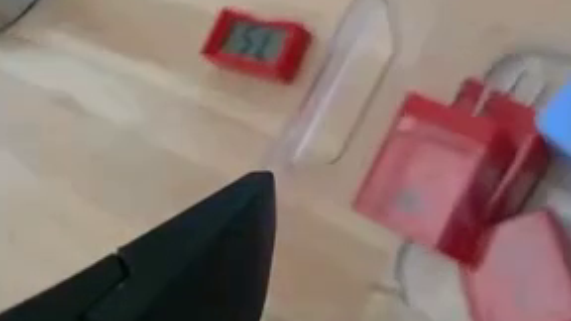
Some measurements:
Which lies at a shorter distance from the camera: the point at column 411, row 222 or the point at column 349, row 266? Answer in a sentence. Of the two, the point at column 411, row 222 and the point at column 349, row 266, the one nearest the camera is the point at column 411, row 222.
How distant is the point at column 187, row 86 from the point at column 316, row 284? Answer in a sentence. The direct distance between the point at column 316, row 284 and the point at column 187, row 86 works out to 15.9 cm.
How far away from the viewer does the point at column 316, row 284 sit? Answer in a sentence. The distance between the lens and the point at column 316, row 284 is 32.9 cm.
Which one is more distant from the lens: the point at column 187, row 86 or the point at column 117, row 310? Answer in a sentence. Between the point at column 187, row 86 and the point at column 117, row 310, the one lying at greater depth is the point at column 187, row 86.
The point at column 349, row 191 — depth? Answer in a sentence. The point at column 349, row 191 lies at roughly 33.3 cm from the camera.
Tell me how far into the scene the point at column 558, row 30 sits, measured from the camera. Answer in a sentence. Measured from the camera, the point at column 558, row 30 is 29.7 cm away.
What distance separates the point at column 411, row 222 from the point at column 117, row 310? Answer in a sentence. The point at column 411, row 222 and the point at column 117, row 310 sit about 19.6 cm from each other.
